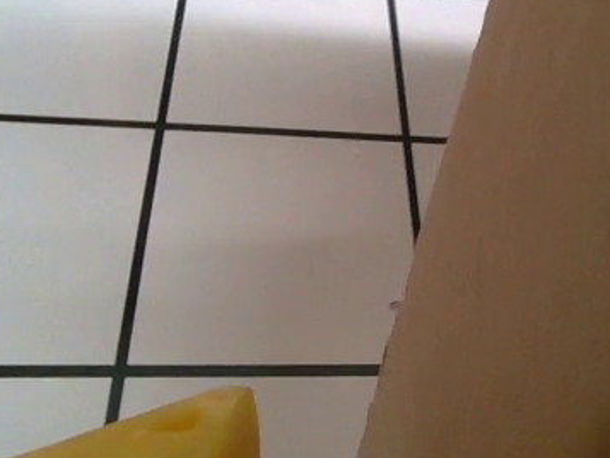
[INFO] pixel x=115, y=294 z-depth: 9 inches
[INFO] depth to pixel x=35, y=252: 9 inches
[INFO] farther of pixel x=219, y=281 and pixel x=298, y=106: pixel x=298, y=106
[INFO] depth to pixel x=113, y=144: 11 inches
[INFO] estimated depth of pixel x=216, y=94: 11 inches
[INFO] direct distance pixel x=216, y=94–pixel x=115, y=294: 4 inches
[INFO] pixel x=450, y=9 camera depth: 13 inches
